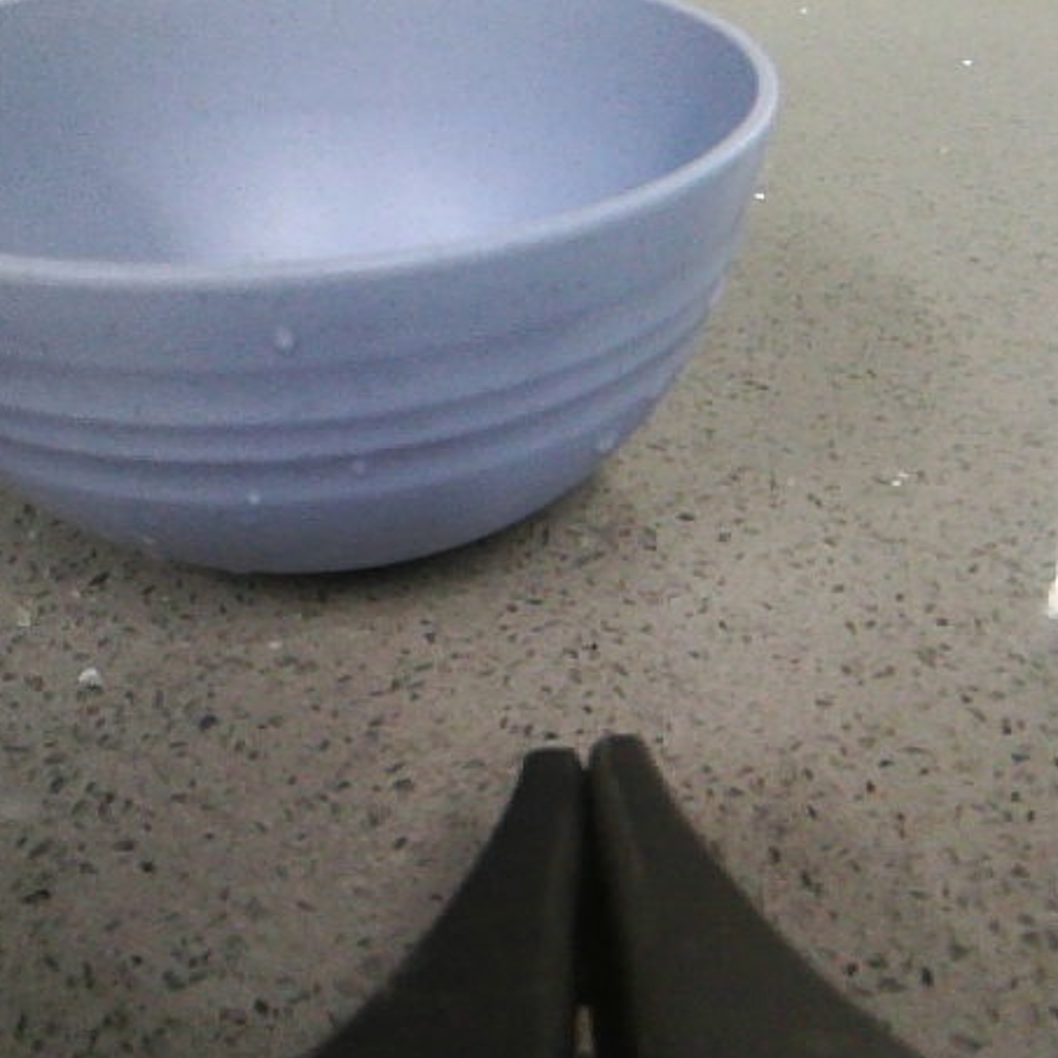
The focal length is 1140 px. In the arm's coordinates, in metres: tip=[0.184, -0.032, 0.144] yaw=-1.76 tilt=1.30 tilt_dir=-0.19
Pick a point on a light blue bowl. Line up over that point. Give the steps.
Light blue bowl: at (283, 274)
Where the gripper would land: (599, 1004)
Gap right in the picture ≈ -0.033 m
Gap up in the picture ≈ 0.038 m
Picture right, in the arm's axes = (cos(yaw), sin(yaw)) = (cos(-1.76), sin(-1.76)) = (-0.188, -0.982)
Picture up, in the arm's axes = (-sin(yaw), cos(yaw)) = (0.982, -0.188)
Move = gap right × picture right + gap up × picture up = -0.033 × (-0.188, -0.982) + 0.038 × (0.982, -0.188) = (0.044, 0.025) m
New position = tip + move = (0.184, -0.032) + (0.044, 0.025) = (0.228, -0.007) m
Distance to move = √(0.044² + 0.025²) = 0.051 m
Lined up to begin with (within 0.02 m)? 0.051 ≥ 0.02, so no
